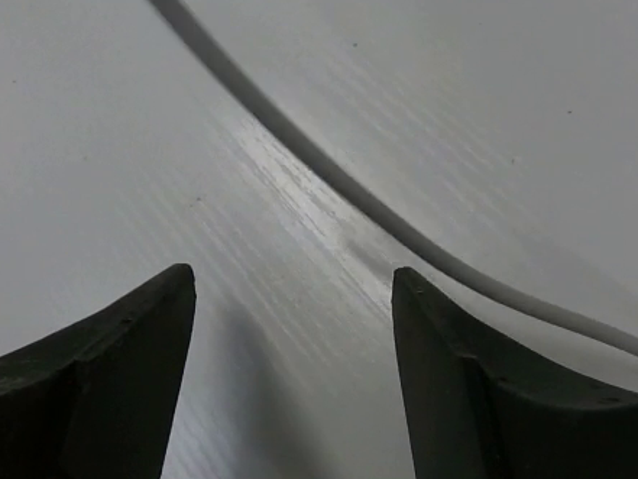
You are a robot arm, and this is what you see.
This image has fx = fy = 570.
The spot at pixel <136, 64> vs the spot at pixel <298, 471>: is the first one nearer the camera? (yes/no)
no

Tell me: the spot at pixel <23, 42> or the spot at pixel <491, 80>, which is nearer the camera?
spot at pixel <491, 80>

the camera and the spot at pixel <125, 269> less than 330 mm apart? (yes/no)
yes

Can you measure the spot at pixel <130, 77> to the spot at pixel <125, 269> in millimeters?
69

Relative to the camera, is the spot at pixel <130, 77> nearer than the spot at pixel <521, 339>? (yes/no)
no

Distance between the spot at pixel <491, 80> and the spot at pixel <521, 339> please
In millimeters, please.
77

